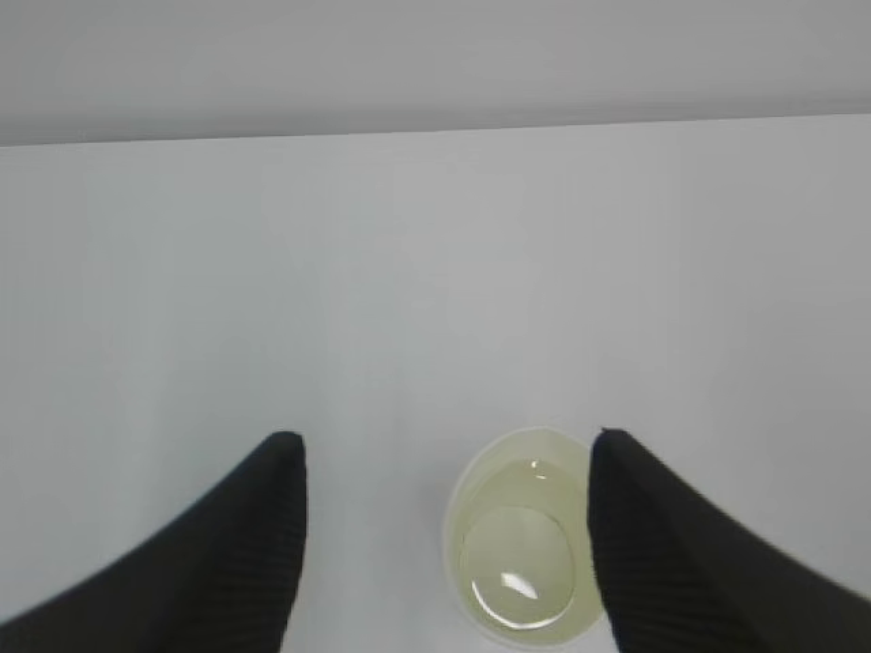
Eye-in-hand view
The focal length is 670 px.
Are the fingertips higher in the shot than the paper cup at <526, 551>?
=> yes
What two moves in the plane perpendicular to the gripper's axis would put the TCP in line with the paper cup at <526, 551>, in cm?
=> right: 4.0 / down: 15.3
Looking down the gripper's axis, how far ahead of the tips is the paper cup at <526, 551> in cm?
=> 15.6
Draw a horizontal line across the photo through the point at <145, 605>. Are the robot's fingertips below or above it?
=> above
